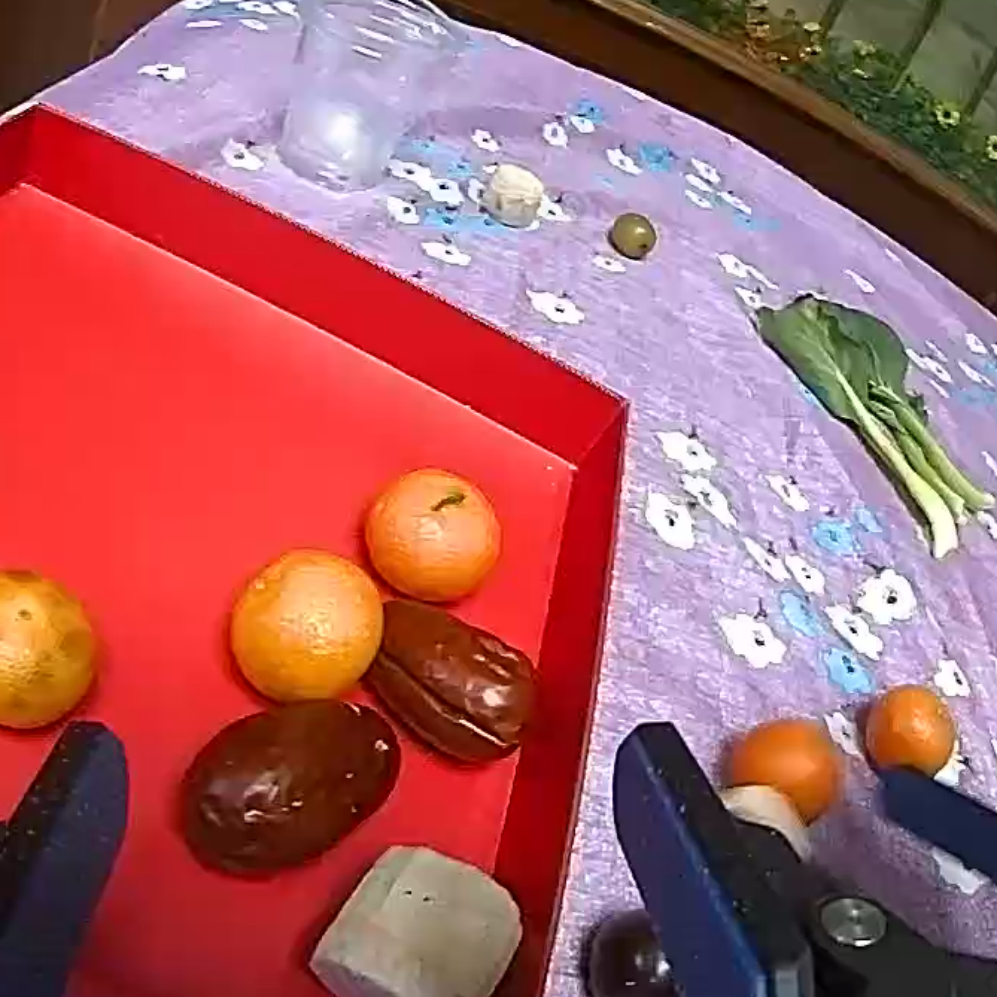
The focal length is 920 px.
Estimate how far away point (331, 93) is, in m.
0.38
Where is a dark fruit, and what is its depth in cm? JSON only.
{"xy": [628, 981], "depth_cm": 17.8}
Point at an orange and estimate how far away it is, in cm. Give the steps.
Location: (304, 632)
Endpoints: (230, 625), (382, 625)
Span in pixels = 382 - 230 = 152 px
True span ≈ 3.4 cm
Depth = focal length · true span / span in pixels = 920 · 3.4 / 152 = 20.6 cm
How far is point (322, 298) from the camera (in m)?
0.31
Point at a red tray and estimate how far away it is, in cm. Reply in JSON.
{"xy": [181, 383], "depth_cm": 27.1}
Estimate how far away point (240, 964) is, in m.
0.17
